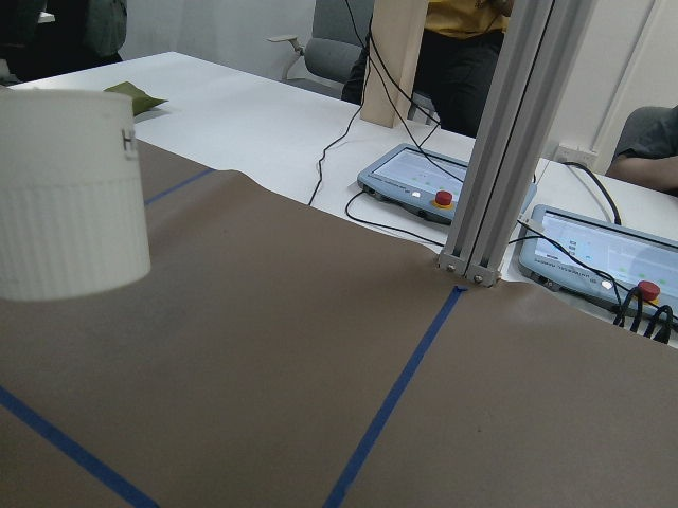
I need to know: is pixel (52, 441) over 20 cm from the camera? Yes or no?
yes
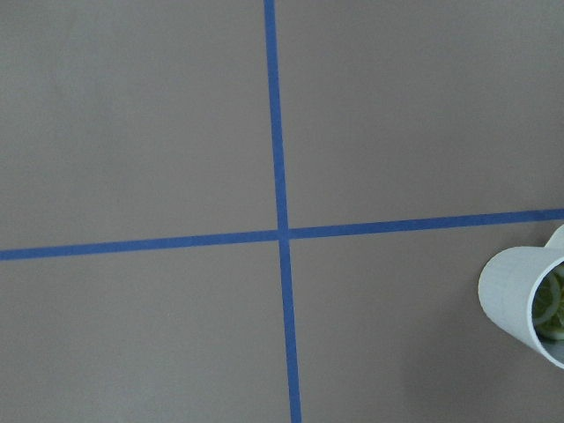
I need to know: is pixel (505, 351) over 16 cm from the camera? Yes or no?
yes
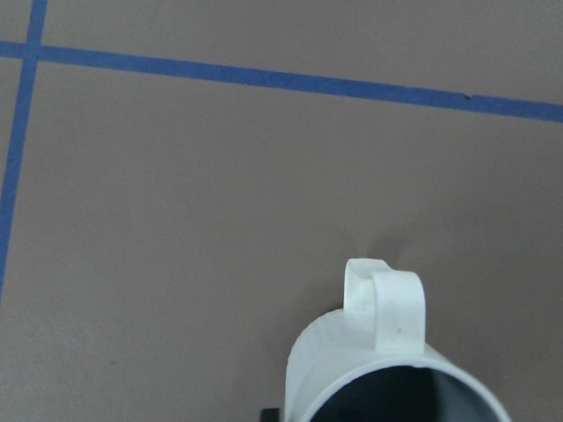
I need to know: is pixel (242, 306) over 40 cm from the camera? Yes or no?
no
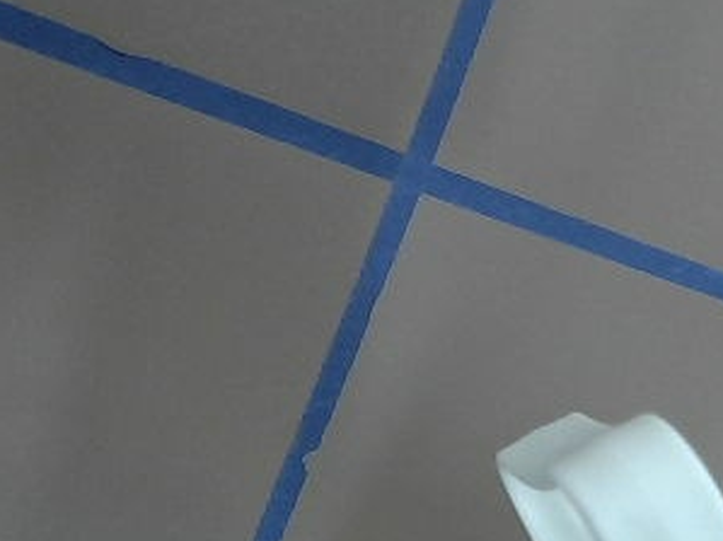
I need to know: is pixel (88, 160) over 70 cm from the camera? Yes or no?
no
